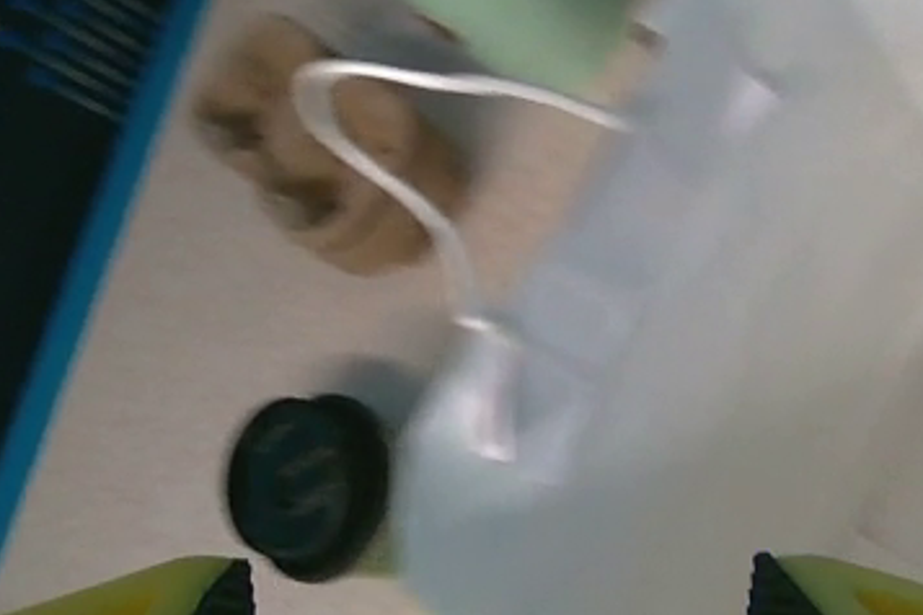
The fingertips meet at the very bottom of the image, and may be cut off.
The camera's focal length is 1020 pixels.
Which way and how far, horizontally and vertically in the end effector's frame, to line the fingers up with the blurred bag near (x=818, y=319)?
Right by 11.9 cm / down by 12.1 cm

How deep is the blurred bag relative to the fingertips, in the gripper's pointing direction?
About 24.8 cm

